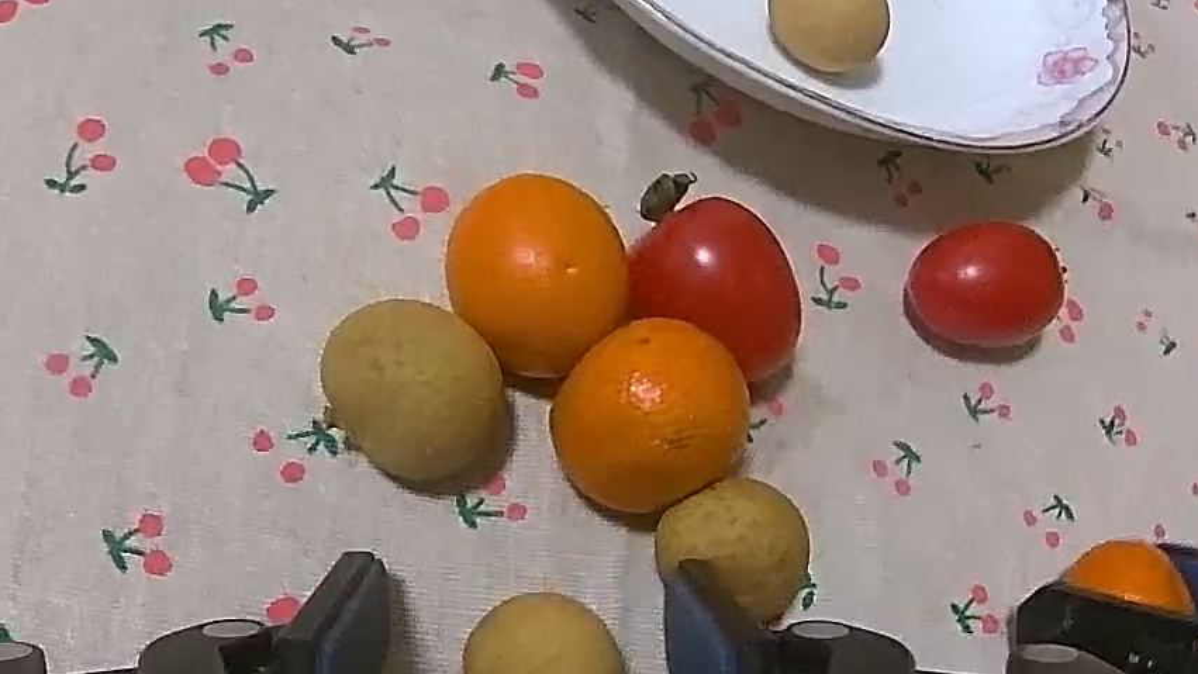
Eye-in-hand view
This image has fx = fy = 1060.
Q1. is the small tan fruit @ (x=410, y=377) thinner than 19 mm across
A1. no

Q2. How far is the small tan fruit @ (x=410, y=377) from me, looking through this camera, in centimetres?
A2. 16.8 cm

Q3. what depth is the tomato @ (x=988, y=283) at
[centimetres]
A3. 21.0 cm

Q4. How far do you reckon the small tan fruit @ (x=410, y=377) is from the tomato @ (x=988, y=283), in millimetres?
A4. 125 mm

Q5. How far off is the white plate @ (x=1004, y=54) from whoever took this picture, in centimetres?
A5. 26.8 cm

